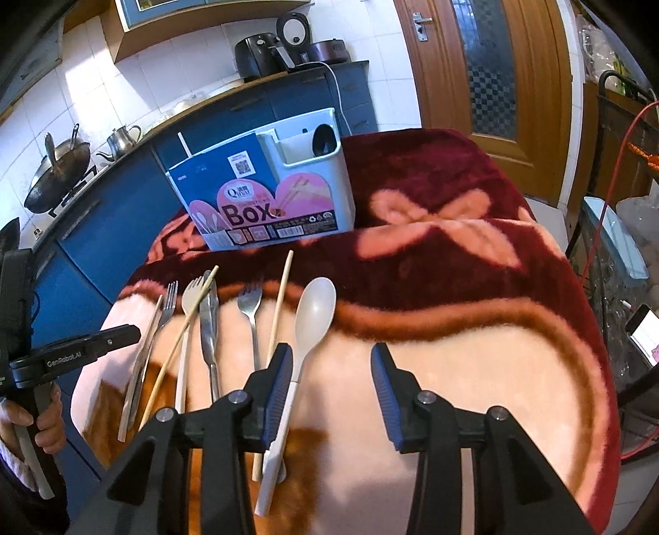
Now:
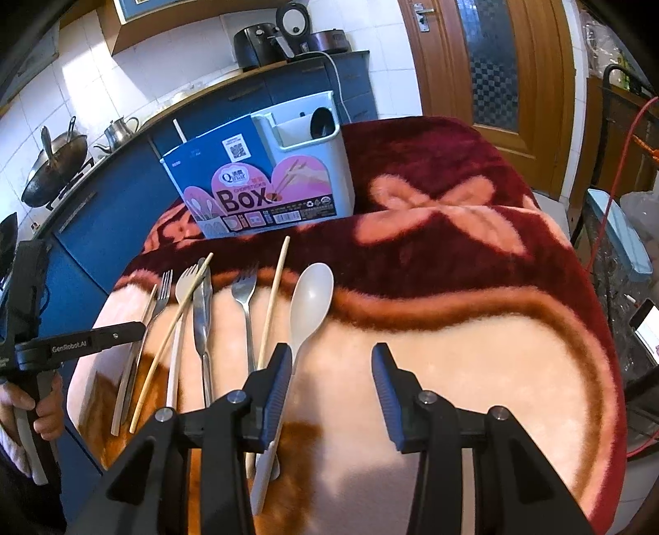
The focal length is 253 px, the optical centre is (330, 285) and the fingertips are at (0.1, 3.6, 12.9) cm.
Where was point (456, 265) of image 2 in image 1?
[454, 278]
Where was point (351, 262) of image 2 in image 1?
[353, 276]
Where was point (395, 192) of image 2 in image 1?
[394, 206]
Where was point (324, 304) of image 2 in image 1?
[327, 316]
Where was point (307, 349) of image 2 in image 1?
[311, 359]
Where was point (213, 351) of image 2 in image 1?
[221, 361]
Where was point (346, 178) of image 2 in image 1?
[347, 194]
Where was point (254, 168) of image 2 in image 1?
[259, 184]
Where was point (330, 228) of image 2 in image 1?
[332, 242]
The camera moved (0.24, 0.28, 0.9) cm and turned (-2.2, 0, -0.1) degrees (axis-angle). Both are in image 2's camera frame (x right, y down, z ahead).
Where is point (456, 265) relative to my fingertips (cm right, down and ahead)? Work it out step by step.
Same point in image 1: (454, 278)
Lens distortion: small
Without the rotation = (454, 278) rotated by (2.2, 0, 0.1) degrees = (454, 268)
Shift in y = 268 - 265 = 3 px, too small to triangulate
Estimated depth ≈ 16.1 cm
Right of the camera ≈ 8.9 cm
Down from the camera ≈ -1.4 cm
From the fingertips = (right, down, depth) - fingertips = (8.9, -1.4, 16.1) - (0.1, 3.6, 12.9) = (8.8, -5.0, 3.2) cm
Would closing now pinch that exact spot? no
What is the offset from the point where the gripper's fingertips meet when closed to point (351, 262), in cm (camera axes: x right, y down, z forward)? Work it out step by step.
Same point in image 1: (353, 276)
Lens distortion: small
Without the rotation = (353, 276) rotated by (2.2, 0, 0.1) degrees = (353, 266)
Shift in y = 266 - 262 = 4 px, too small to triangulate
Estimated depth ≈ 18.9 cm
Right of the camera = (x - centre x) · depth / focal length = (351 - 330) · 18.9 / 253 = 1.6 cm
Down from the camera = (y - centre y) · depth / focal length = (262 - 285) · 18.9 / 253 = -1.7 cm
From the fingertips = (right, down, depth) - fingertips = (1.6, -1.7, 18.9) - (0.1, 3.6, 12.9) = (1.5, -5.3, 6.0) cm
Would closing now pinch that exact spot? no
